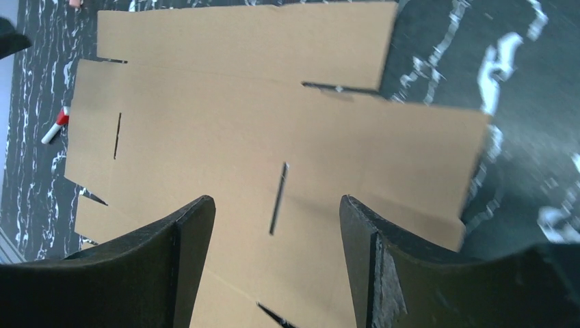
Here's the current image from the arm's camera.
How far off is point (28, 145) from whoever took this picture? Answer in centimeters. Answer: 54.4 cm.
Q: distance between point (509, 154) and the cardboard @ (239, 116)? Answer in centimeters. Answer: 19.5 cm.
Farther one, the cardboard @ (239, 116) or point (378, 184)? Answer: The cardboard @ (239, 116).
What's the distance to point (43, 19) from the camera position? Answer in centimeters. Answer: 50.6 cm.
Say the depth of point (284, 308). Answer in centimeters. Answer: 23.3 cm.
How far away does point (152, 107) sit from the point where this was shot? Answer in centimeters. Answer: 32.9 cm.
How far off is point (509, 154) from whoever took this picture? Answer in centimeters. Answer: 15.6 cm.
